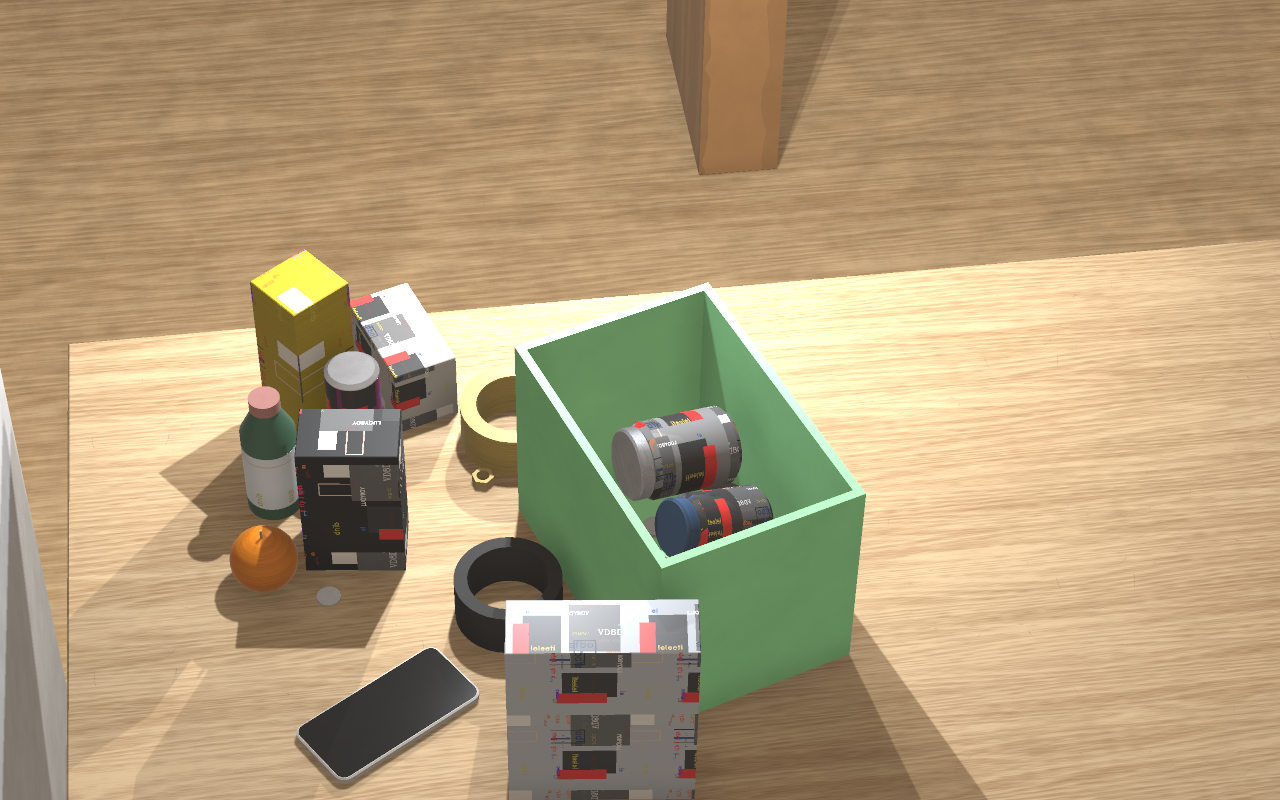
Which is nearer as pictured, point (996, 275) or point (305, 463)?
point (305, 463)

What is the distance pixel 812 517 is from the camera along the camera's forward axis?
96.03 inches

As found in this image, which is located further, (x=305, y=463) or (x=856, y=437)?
(x=856, y=437)

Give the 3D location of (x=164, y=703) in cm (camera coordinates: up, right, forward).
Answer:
(-27.6, -43.3, 255.7)

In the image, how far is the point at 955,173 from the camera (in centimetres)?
437.2

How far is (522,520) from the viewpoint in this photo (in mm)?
2721

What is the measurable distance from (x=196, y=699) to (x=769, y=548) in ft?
1.80

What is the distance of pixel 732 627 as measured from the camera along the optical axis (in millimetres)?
2493

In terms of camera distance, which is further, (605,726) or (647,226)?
(647,226)

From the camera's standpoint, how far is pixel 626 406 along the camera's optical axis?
269.1 cm

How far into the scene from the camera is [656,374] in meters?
2.68

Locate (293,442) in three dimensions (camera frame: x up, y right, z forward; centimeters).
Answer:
(-4.0, -32.9, 266.5)

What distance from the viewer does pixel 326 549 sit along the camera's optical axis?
2650 millimetres

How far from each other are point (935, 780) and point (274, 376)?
2.461 ft

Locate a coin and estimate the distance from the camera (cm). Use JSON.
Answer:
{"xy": [328, 596], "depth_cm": 264.7}

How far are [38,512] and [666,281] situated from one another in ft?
3.24

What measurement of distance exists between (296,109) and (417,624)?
1.98m

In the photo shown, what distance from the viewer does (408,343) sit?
109.38 inches
